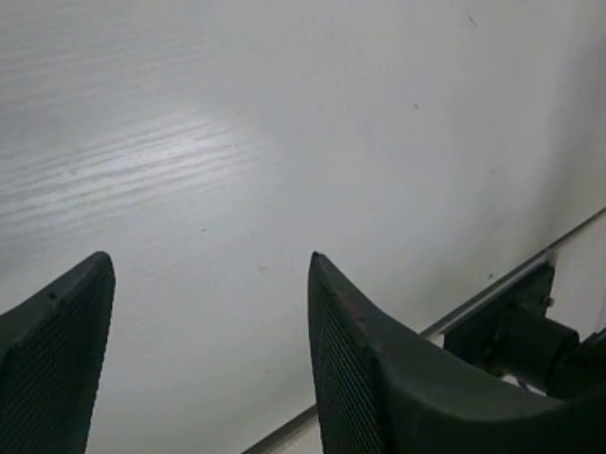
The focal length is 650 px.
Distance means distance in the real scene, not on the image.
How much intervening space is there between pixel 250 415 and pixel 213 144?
183mm

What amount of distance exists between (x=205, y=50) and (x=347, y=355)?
0.21 m

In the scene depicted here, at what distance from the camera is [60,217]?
25.5 cm

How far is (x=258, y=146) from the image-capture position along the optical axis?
0.33m

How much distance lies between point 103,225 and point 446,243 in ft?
1.02

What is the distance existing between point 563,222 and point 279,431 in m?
0.41

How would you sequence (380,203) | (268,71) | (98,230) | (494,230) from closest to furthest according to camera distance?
1. (98,230)
2. (268,71)
3. (380,203)
4. (494,230)

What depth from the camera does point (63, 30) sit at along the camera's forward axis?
0.750ft

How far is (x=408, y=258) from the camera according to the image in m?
0.48

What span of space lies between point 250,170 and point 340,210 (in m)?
0.09

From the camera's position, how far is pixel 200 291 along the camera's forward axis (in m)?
0.33

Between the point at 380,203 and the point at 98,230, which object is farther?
the point at 380,203

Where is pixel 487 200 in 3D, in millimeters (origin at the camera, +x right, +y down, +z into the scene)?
(148, -22, 543)

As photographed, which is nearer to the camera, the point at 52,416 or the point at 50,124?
the point at 52,416

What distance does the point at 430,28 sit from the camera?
1.314 feet

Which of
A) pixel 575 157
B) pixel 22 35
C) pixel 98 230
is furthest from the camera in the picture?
pixel 575 157

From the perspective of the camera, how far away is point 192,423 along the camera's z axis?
363 mm

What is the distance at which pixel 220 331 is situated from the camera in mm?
354

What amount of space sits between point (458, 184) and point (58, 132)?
0.33 metres

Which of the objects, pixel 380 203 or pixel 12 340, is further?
pixel 380 203

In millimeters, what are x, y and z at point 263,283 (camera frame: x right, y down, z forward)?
(-23, 31, 366)

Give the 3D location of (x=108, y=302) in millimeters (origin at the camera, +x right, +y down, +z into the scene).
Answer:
(-43, 17, 141)

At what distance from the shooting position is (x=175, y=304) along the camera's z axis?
0.32m
